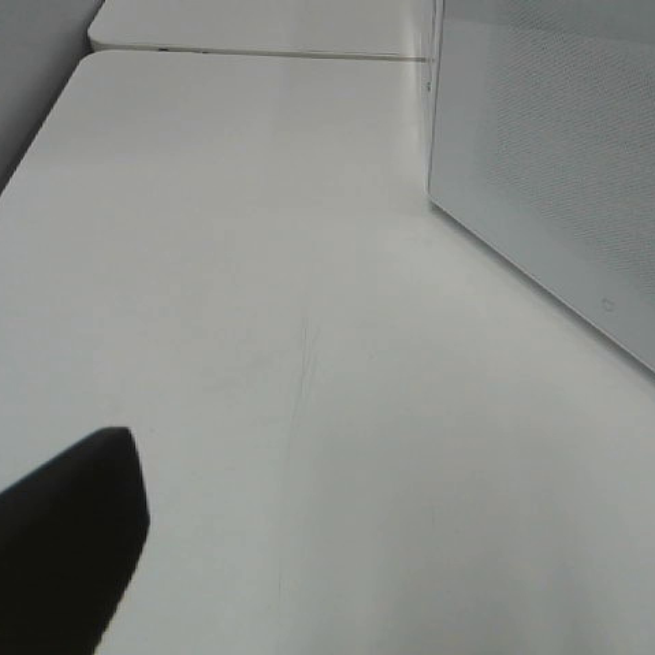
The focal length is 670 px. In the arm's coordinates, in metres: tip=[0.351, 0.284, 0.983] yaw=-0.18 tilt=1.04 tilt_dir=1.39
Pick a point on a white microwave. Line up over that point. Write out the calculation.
White microwave: at (654, 153)
Where the gripper would land: below the image
Offset right in the image ≈ 0.131 m
Offset up in the image ≈ 0.237 m
Image right, in the arm's axes = (cos(yaw), sin(yaw)) = (cos(-0.18), sin(-0.18)) = (0.984, -0.179)
Image up, in the arm's axes = (-sin(yaw), cos(yaw)) = (0.179, 0.984)
Move = offset right · image right + offset up · image up = 0.131 · (0.984, -0.179) + 0.237 · (0.179, 0.984) = (0.171, 0.210) m
New position = tip + move = (0.351, 0.284) + (0.171, 0.210) = (0.522, 0.494) m
Length of the move = √(0.171² + 0.210²) = 0.271 m
Lined up already (within 0.02 m)? 0.271 ≥ 0.02, so no
